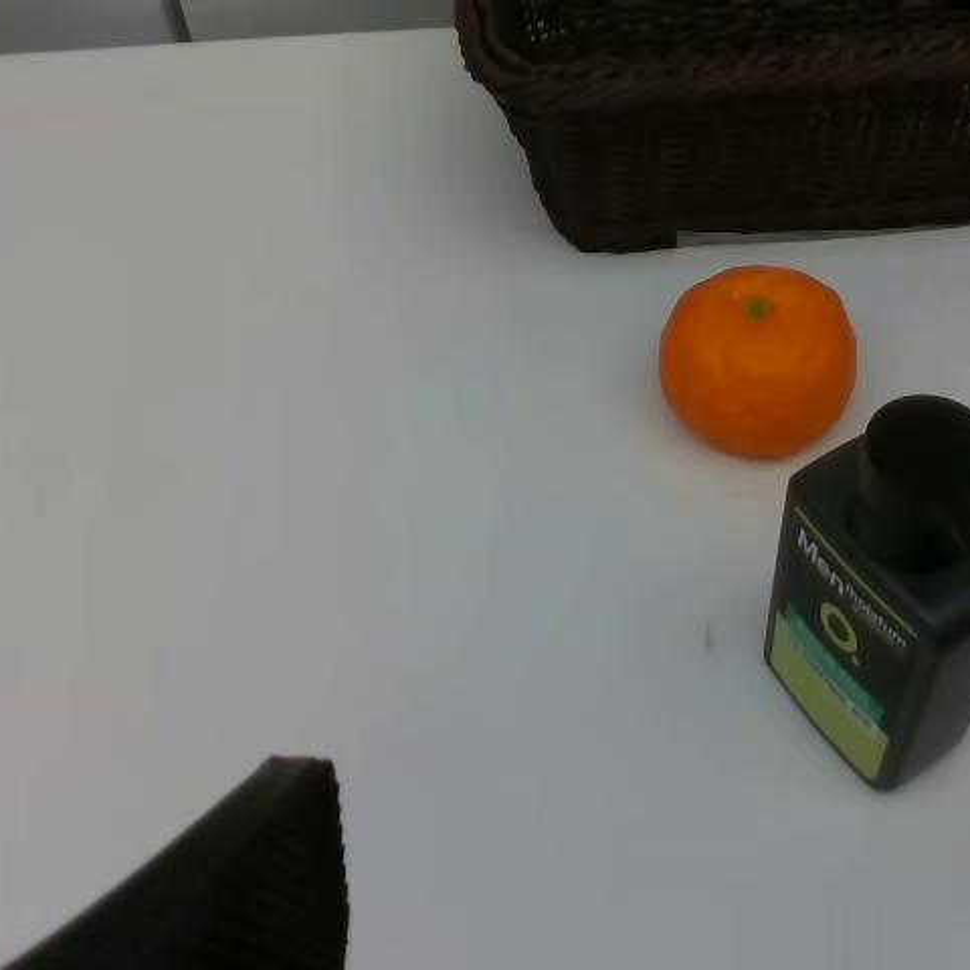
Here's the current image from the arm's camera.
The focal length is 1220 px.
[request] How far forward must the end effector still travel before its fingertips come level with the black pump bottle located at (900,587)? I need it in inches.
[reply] 7.0 in
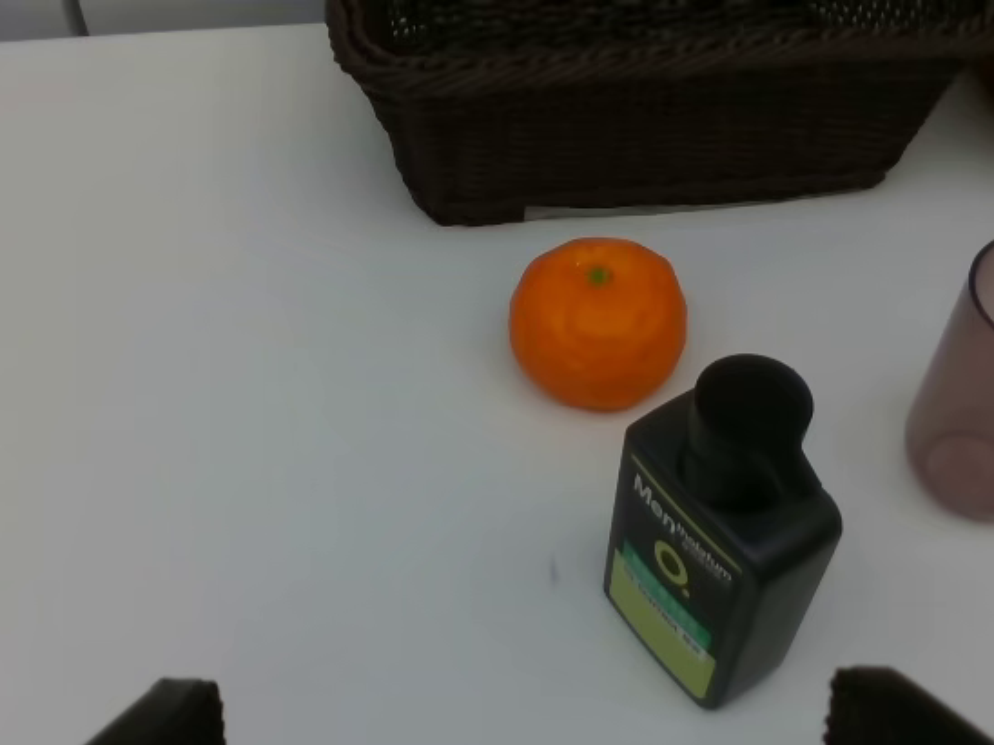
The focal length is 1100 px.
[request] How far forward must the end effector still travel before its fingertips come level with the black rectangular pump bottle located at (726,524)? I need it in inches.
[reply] 7.0 in
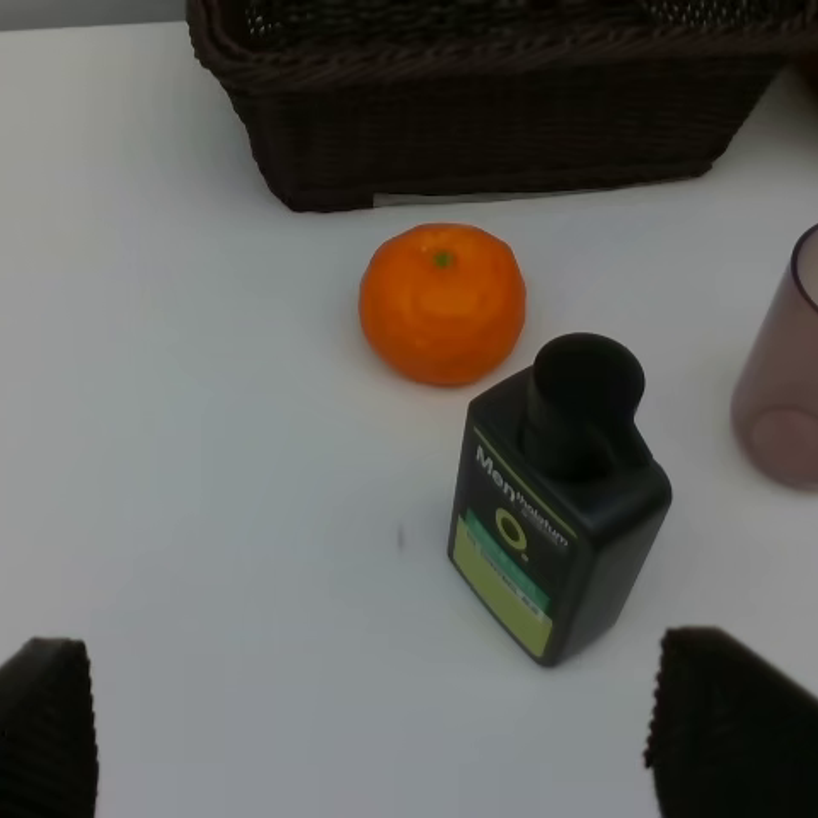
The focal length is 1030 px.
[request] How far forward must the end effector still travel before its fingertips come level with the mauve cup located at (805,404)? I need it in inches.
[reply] 10.2 in
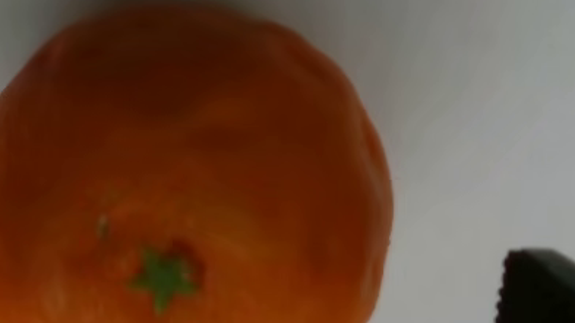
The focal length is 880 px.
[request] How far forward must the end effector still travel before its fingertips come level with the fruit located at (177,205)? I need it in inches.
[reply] 0.3 in
